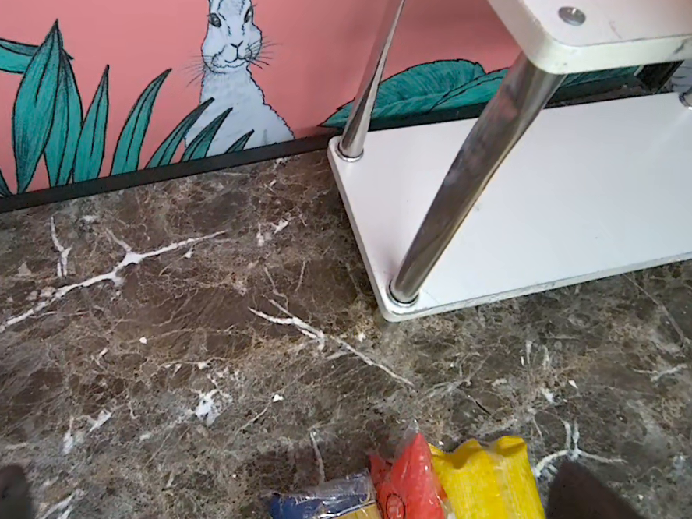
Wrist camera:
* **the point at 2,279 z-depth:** 488 mm.
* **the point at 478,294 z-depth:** 509 mm.
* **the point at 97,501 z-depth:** 426 mm.
